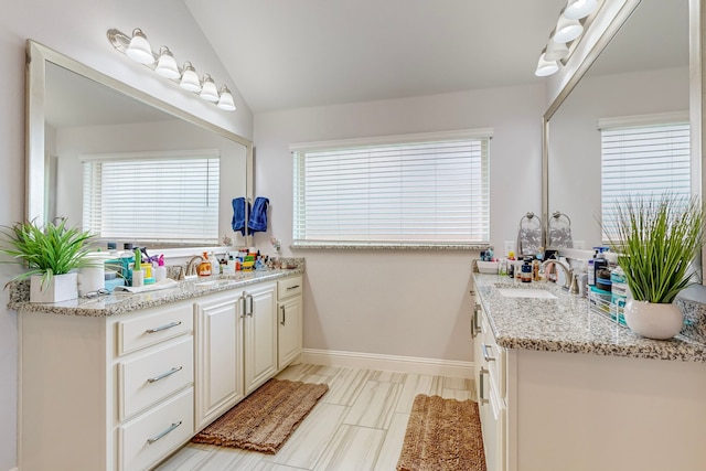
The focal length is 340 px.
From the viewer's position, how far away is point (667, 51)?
48.8 inches

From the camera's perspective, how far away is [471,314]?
2783 millimetres

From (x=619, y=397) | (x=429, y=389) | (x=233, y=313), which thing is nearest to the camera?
(x=619, y=397)

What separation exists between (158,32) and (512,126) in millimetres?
2638

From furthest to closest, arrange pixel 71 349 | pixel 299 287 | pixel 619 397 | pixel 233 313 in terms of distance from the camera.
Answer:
pixel 299 287 > pixel 233 313 > pixel 71 349 > pixel 619 397

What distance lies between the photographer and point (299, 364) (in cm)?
312

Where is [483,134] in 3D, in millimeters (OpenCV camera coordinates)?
(1047, -812, 2730)

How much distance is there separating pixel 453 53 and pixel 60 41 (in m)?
2.38

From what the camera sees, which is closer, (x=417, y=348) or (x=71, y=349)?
(x=71, y=349)

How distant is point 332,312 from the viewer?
3090 millimetres

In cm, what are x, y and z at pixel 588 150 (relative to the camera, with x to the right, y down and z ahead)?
(126, -45, 182)

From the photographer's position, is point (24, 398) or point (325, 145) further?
point (325, 145)

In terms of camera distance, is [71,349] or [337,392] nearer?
[71,349]

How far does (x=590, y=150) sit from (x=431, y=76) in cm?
137

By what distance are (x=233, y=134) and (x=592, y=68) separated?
2.59 meters

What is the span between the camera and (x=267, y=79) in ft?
9.63

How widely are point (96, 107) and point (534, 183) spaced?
2947 millimetres

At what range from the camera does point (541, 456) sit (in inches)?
39.6

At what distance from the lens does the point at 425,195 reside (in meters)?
2.90

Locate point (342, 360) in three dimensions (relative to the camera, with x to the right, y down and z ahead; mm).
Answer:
(-94, 1114, 3049)

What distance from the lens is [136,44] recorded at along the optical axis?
1959 millimetres

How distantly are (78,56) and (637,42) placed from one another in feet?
8.72

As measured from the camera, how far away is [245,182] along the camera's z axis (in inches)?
124
